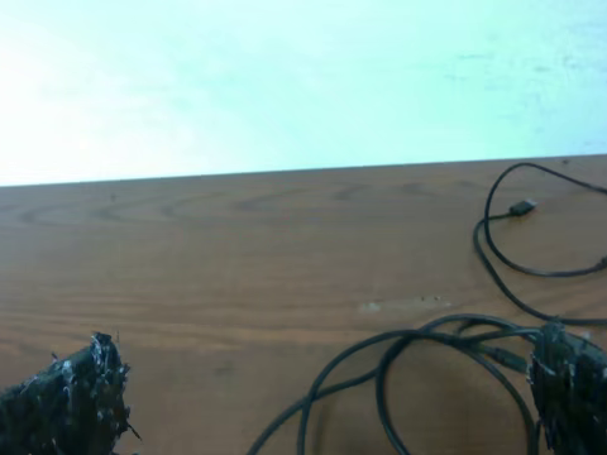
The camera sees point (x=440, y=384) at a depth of 29.8 centimetres.
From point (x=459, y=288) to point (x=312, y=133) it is 31.7 centimetres.
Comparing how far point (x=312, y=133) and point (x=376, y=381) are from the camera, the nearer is point (x=376, y=381).
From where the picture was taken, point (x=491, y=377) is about 29.9 centimetres away.
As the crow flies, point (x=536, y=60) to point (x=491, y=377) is 43.2 centimetres.
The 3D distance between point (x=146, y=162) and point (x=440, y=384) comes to 52.3 centimetres.
